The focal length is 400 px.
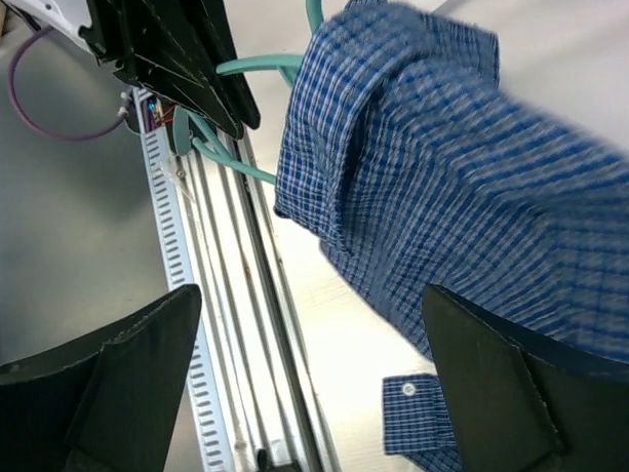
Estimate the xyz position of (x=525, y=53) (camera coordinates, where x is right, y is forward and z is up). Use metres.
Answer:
(0.227, 0.428, 0.196)

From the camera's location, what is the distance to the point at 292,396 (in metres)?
0.446

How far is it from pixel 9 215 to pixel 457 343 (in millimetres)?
758

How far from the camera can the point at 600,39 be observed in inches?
16.00

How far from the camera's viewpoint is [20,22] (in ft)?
2.392

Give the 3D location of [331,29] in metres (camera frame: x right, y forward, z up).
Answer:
(0.007, 0.169, 0.087)

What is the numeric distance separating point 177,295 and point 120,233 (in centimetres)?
49.2

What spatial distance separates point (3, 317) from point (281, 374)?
0.467m

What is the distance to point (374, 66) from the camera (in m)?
0.157

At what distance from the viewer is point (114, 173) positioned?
59.0 cm

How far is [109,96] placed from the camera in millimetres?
622

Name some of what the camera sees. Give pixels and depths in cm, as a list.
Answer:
- buttoned cuff (415, 400): 39.4 cm

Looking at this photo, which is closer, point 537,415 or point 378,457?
point 537,415

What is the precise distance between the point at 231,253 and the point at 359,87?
0.373 metres

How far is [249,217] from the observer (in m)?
0.504

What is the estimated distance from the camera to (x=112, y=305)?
0.547 m

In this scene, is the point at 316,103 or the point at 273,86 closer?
the point at 316,103

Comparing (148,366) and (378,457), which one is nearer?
(148,366)
